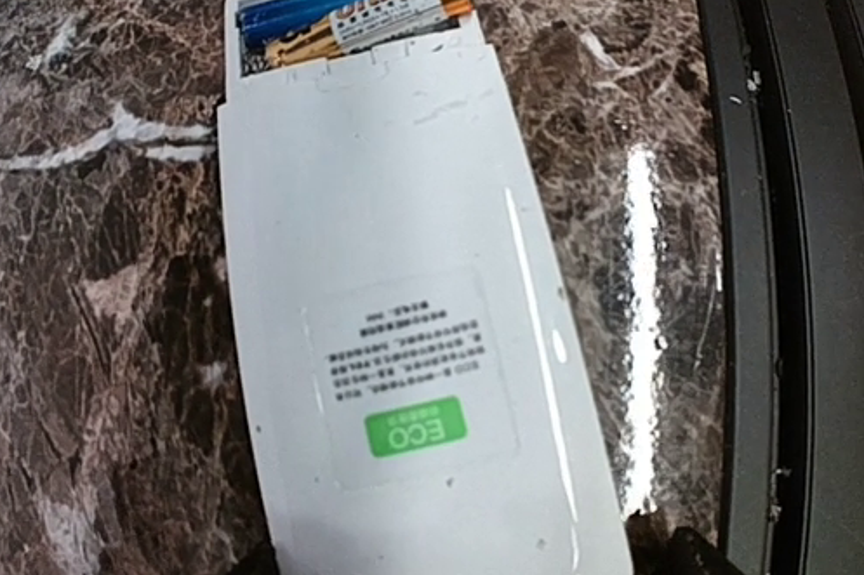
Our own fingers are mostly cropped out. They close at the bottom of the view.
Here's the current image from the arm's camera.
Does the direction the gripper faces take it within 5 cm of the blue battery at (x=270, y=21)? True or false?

False.

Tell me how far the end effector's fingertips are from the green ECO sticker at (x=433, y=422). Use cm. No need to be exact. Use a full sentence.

The Euclidean distance from the gripper fingertips to the green ECO sticker at (x=433, y=422) is 3 cm.

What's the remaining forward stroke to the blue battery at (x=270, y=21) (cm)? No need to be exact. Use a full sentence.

The forward distance from the fingertips along the tool axis to the blue battery at (x=270, y=21) is 6 cm.

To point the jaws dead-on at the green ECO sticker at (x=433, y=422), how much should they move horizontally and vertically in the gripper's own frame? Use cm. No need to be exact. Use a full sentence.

In the gripper frame, pointing the fingers straight at the green ECO sticker at (x=433, y=422) calls for a shift of 1 cm to the left and 3 cm up.

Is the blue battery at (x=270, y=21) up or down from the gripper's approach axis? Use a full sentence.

In the gripper's frame, pointing straight at the blue battery at (x=270, y=21) requires the gripper to move up.

